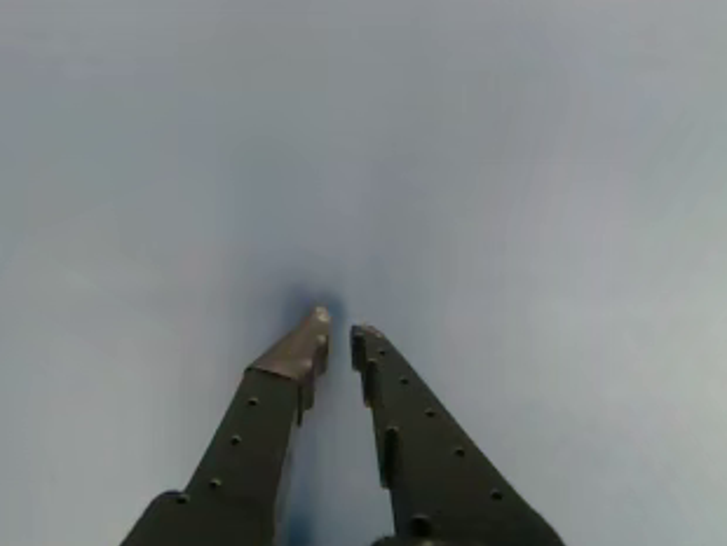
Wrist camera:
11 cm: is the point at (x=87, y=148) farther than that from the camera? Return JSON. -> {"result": true}
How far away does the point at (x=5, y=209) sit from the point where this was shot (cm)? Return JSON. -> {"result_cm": 14.4}
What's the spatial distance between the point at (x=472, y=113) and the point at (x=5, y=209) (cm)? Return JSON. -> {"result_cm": 12.7}
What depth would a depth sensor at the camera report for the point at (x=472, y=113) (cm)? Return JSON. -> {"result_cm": 15.5}
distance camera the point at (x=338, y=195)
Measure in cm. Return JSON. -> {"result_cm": 15.4}
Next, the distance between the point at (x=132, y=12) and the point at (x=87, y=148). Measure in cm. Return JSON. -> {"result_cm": 3.8}
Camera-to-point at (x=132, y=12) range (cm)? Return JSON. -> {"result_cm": 14.0}
